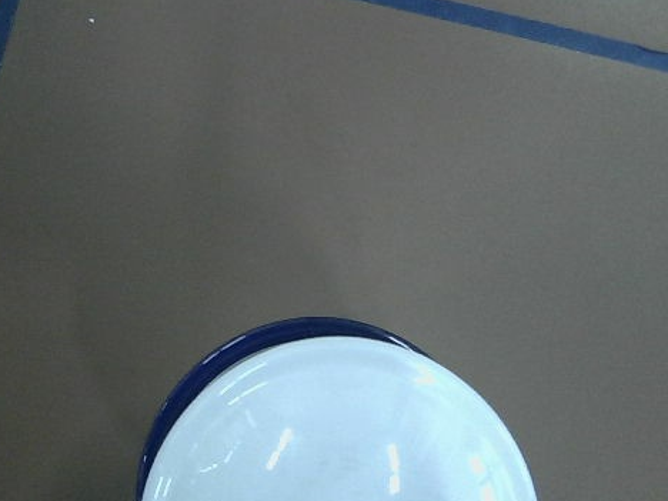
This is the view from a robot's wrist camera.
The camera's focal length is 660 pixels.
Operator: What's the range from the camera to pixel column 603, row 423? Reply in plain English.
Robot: Seen from the camera, pixel column 603, row 423 lies at a depth of 0.310 meters.
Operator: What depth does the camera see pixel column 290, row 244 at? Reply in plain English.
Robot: Measured from the camera, pixel column 290, row 244 is 0.305 meters away.
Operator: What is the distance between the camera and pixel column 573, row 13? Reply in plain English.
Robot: In camera coordinates, pixel column 573, row 13 has a depth of 0.320 meters.
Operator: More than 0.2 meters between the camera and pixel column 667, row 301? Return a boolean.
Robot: True
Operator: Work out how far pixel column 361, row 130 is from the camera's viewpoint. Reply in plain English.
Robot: The distance between the lens and pixel column 361, row 130 is 0.310 meters.
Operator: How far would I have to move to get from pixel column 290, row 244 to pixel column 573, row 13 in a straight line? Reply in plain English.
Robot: Going straight from pixel column 290, row 244 to pixel column 573, row 13 covers 0.174 meters.
